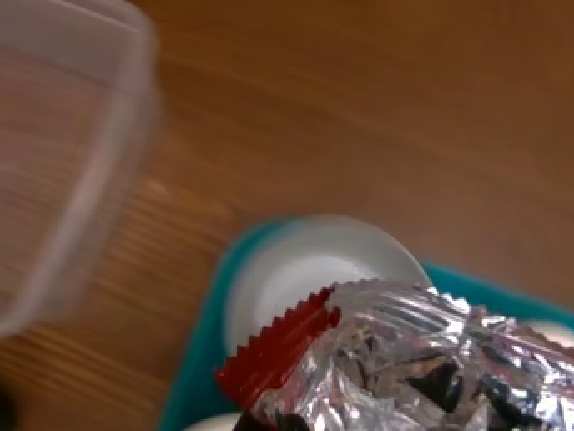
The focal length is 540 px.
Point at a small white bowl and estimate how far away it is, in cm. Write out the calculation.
Location: (329, 249)
Edge pixels: (228, 299), (396, 241)
Size in pixels = √((396 - 228)² + (299 - 241)²) = 178 px
Real size ≈ 11.5 cm
Distance = focal length · real size / size in pixels = 540 · 11.5 / 178 = 34.9 cm
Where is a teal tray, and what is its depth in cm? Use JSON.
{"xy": [196, 403], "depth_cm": 33.9}
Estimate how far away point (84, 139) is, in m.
0.374
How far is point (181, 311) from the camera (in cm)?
35.4
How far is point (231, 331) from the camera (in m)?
0.344
